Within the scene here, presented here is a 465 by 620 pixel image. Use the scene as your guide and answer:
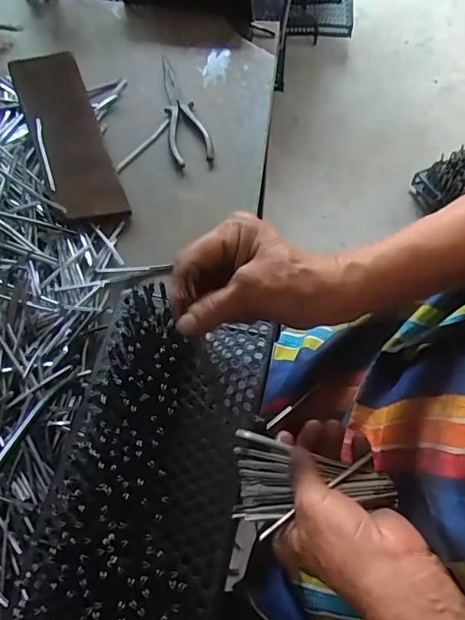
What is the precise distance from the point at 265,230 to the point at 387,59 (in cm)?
125.8

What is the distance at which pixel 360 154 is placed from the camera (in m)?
1.200

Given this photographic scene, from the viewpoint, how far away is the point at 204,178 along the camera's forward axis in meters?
0.589

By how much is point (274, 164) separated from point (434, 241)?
3.004 ft

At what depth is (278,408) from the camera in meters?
0.470

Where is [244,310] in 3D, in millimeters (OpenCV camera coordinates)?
(8, 0, 322)

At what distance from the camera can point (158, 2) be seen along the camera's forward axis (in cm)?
70.0

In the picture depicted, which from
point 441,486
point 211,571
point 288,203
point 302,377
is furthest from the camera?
point 288,203

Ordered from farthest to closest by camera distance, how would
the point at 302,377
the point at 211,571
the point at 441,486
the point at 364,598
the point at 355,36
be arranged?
the point at 355,36
the point at 302,377
the point at 211,571
the point at 441,486
the point at 364,598

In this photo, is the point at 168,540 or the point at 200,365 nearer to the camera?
the point at 168,540

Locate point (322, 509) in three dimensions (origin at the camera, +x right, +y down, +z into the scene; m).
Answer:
(0.055, 0.123, 0.301)

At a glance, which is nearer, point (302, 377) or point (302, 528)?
point (302, 528)

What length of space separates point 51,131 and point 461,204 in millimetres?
478

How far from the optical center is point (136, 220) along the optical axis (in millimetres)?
574

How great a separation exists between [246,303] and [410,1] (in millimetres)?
1560

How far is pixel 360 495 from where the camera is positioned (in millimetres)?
339

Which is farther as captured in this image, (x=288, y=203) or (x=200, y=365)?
(x=288, y=203)

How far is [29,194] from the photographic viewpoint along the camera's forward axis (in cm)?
56.3

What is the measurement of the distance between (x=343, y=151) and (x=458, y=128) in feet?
0.994

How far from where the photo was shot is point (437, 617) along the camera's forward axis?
10.20 inches

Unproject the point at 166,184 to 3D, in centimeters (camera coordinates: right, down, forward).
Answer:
(-7.9, -15.0, 58.8)

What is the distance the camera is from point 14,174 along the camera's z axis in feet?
1.883

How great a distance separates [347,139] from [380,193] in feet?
0.532
